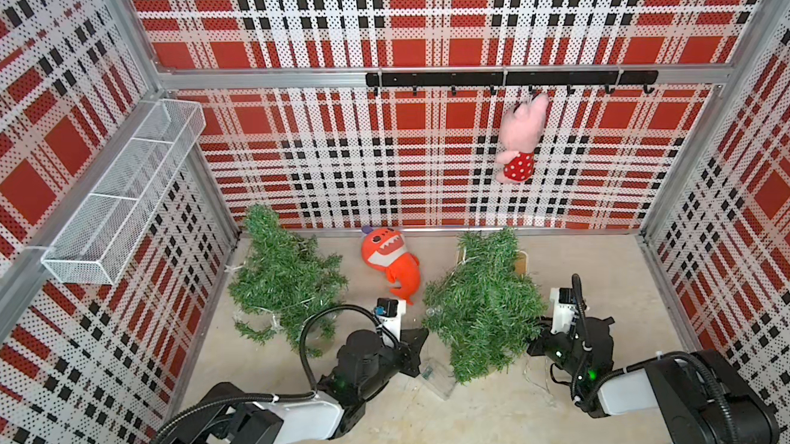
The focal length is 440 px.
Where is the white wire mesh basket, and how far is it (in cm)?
(167, 132), 90.0 cm
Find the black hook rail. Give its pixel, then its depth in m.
(607, 78), 0.900 m
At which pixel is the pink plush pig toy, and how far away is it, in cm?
(519, 138), 95.3 cm
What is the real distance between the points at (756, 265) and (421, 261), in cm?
72.7
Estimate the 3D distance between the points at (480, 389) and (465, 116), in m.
0.616
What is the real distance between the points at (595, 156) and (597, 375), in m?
0.595
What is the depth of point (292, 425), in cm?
54.9
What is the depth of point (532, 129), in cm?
95.2
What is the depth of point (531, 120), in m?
0.929
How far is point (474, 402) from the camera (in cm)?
91.9
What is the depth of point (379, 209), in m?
1.253
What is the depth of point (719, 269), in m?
0.994
